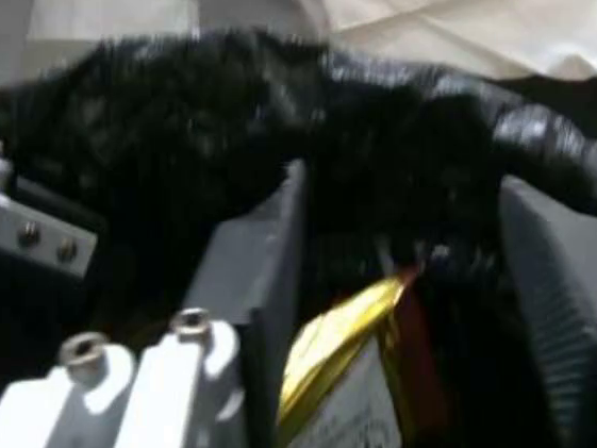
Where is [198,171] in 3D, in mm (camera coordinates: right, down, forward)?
(-26, -10, 144)

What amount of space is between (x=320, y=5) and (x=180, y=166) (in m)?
0.593

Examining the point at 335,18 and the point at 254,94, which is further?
the point at 335,18

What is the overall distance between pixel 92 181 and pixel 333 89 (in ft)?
0.235

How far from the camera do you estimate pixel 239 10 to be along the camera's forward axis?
670 millimetres

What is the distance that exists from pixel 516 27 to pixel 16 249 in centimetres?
84.1

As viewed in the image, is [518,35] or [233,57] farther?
[518,35]

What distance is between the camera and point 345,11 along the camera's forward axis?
0.711m

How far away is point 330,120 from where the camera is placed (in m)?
0.124

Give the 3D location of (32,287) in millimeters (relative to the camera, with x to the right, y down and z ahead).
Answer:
(-72, 13, 153)

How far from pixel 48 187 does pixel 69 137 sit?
14mm

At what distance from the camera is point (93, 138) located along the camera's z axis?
0.145 m

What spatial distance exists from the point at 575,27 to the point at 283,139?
36.20 inches

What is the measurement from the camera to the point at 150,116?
5.56 inches

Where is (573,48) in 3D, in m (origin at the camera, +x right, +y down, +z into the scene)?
(0.486, -0.235, 0.868)

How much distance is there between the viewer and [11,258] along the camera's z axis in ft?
0.485

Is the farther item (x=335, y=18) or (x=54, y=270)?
(x=335, y=18)

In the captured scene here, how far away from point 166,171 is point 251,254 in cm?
5.8

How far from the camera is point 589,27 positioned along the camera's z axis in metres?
0.877

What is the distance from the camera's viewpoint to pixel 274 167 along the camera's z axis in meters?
0.138

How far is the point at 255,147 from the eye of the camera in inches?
5.40
